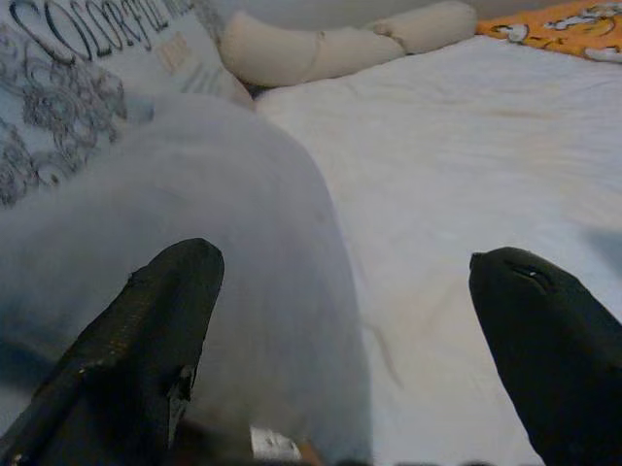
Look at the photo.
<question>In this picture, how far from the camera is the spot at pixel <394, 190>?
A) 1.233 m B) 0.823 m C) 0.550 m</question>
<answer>C</answer>
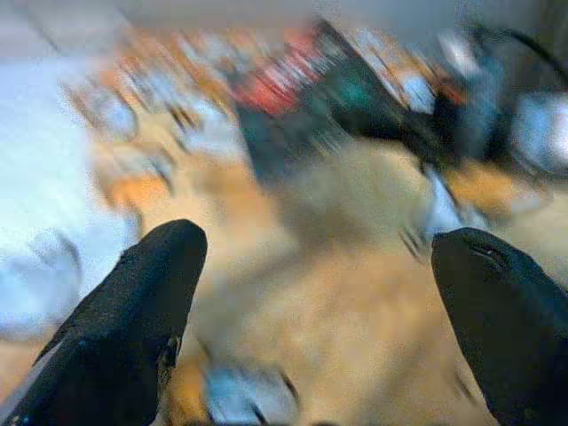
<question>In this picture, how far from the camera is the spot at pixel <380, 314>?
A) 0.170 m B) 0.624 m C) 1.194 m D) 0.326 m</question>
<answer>D</answer>
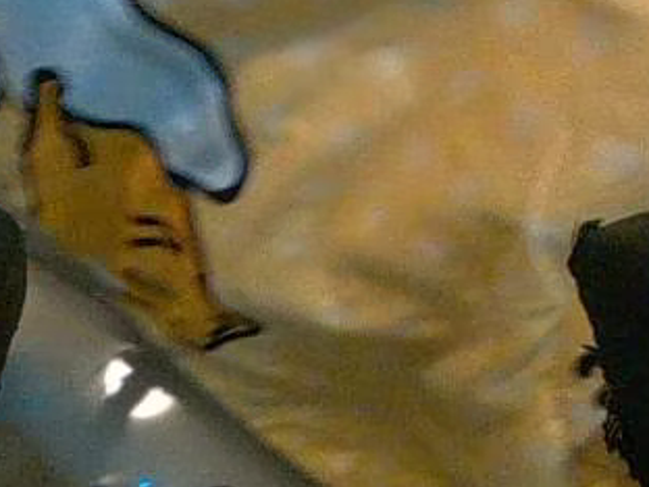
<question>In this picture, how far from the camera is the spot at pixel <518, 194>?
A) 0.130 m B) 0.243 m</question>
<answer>B</answer>
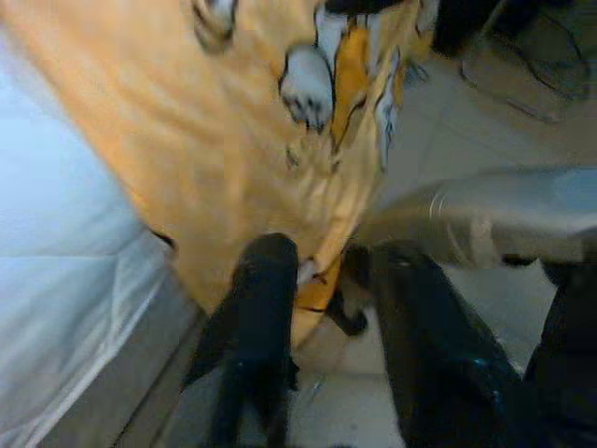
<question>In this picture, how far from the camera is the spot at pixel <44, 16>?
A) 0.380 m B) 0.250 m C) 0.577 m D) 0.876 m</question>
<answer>B</answer>
